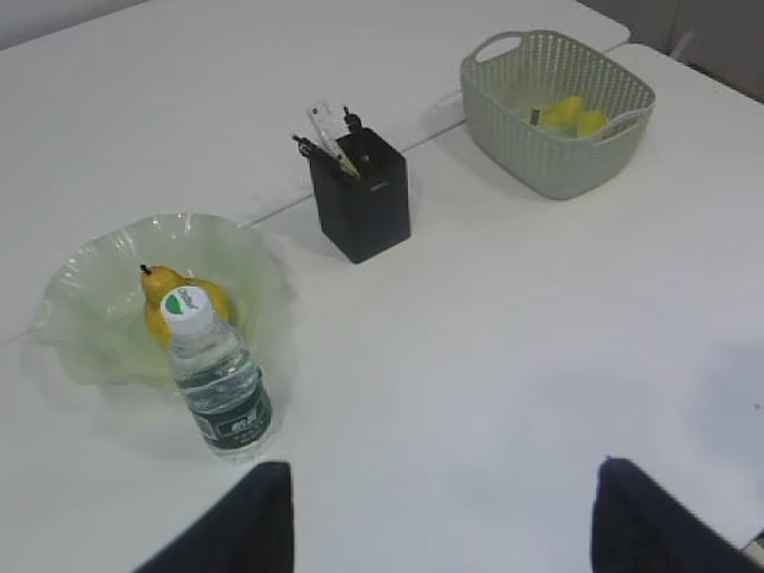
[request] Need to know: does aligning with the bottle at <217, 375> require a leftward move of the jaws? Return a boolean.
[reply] true
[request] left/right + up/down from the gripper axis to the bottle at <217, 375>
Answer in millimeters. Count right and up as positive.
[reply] [-157, -145]
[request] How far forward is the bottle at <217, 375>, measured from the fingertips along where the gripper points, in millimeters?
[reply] 362
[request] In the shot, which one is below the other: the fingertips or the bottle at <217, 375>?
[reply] the fingertips
